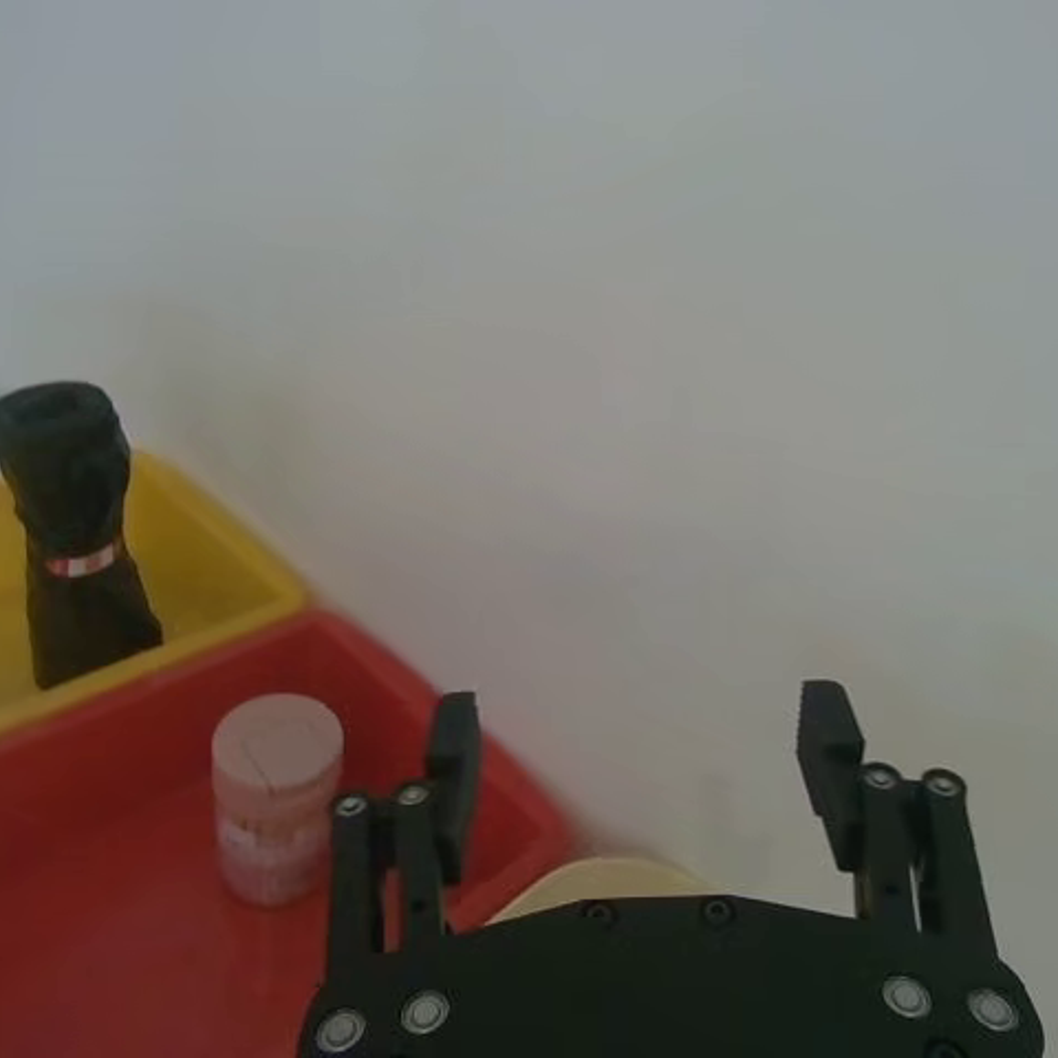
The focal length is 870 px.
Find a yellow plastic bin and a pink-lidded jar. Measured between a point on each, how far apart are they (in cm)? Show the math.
Yellow plastic bin: pixel (217, 585), depth ≈ 46.4 cm
Pink-lidded jar: pixel (276, 748), depth ≈ 33.5 cm
Difference in the image plane ≈ 9.8 cm
Depth difference = 46.4 - 33.5 = 12.9 cm
Straight-line distance = √(difference in the image plane² + depth difference²) = √(9.8² + 12.9²) = 16.2 cm
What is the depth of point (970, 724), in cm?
25.3
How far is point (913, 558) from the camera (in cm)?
24.8
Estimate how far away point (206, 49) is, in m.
0.38
